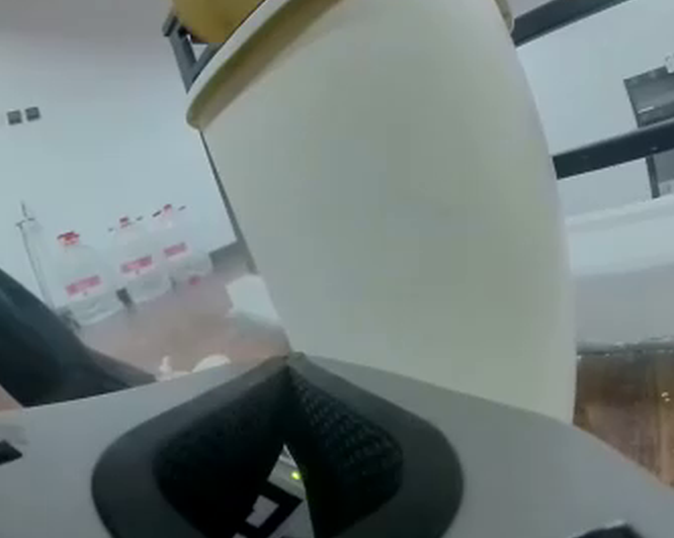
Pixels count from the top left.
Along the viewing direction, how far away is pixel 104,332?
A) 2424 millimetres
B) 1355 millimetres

B

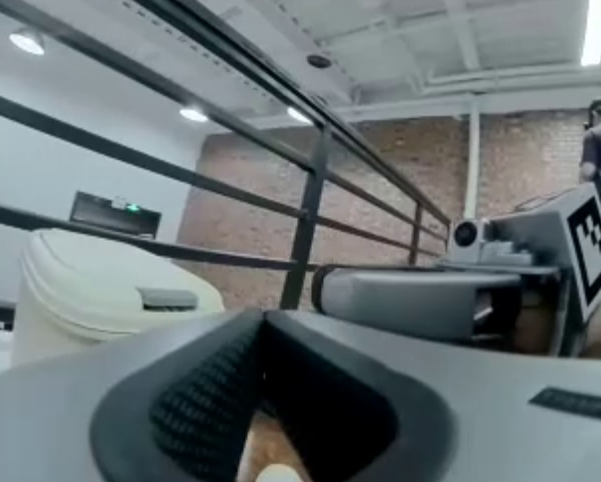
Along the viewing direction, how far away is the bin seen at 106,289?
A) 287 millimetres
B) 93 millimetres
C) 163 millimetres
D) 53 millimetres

A

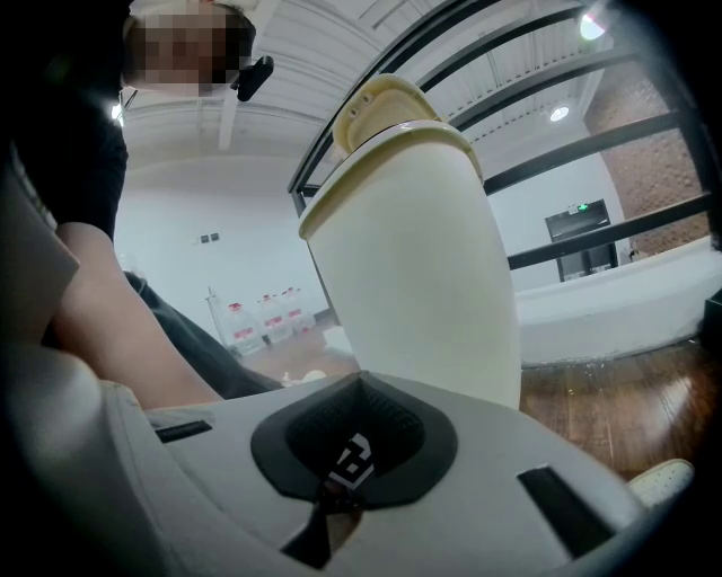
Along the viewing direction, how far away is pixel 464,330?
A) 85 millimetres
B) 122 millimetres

B

